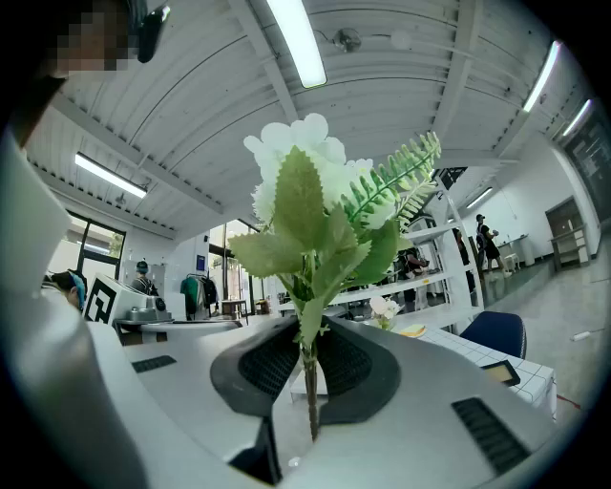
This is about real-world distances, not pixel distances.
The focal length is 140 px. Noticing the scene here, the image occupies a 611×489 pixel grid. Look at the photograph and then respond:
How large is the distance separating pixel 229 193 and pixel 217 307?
3077 mm

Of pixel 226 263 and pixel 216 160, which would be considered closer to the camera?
pixel 216 160

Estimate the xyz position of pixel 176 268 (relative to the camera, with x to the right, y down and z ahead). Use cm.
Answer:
(-340.3, 59.5, 290.9)

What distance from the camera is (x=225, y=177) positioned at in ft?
6.356

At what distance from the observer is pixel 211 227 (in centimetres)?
289.1

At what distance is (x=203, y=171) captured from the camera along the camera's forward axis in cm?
170.6

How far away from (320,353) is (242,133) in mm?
2047

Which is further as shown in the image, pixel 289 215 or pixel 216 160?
pixel 216 160

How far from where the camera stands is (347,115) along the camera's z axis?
4.376ft

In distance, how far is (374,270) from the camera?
0.108m

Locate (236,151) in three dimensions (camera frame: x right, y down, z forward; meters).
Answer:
(-0.946, -1.235, 1.573)

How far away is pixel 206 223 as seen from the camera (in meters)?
2.801

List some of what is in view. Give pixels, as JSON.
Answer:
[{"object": "stem", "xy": [309, 383]}]

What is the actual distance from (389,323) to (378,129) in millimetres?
2224

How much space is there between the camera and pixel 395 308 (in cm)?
45.8

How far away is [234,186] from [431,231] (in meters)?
2.760

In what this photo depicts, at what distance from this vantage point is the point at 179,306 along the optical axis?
236.2cm

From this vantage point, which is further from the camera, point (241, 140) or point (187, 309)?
point (187, 309)
